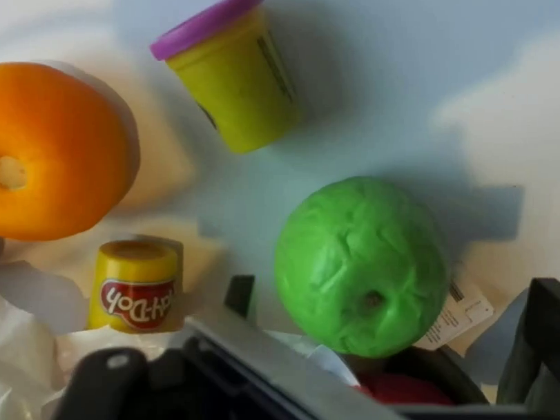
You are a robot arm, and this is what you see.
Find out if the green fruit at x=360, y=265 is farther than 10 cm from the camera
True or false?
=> True.
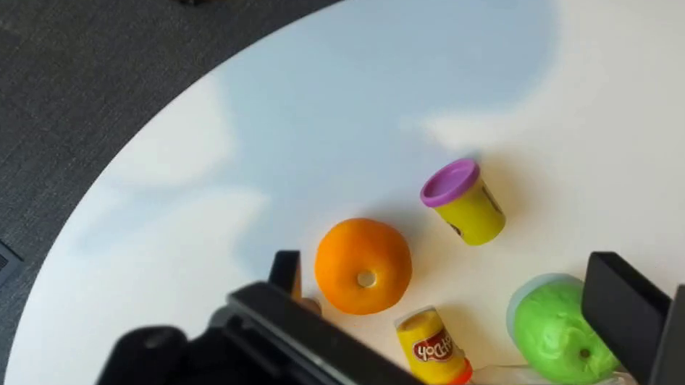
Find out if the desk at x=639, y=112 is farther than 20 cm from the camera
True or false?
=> True.
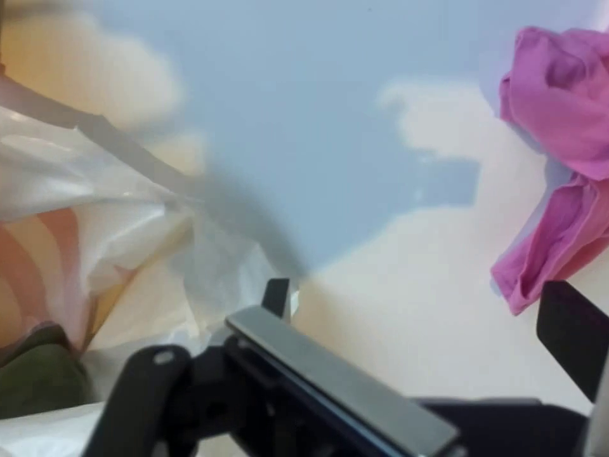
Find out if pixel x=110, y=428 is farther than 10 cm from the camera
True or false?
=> False.
